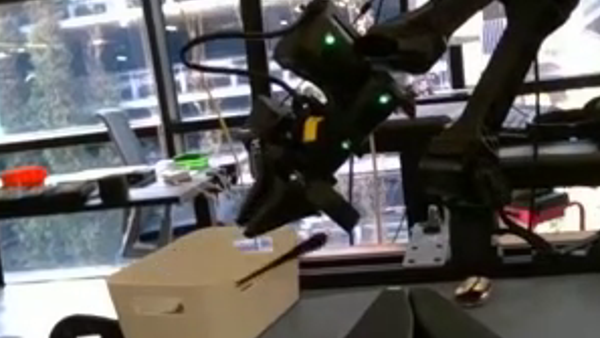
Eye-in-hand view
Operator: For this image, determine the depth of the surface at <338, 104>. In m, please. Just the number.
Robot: 0.646
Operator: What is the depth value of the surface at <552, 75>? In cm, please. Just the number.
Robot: 303.0
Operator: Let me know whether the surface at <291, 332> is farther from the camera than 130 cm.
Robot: No
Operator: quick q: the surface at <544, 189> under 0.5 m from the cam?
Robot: No
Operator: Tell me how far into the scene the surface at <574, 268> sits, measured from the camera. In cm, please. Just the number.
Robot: 70.2
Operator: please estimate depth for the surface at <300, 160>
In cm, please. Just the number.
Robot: 64.7
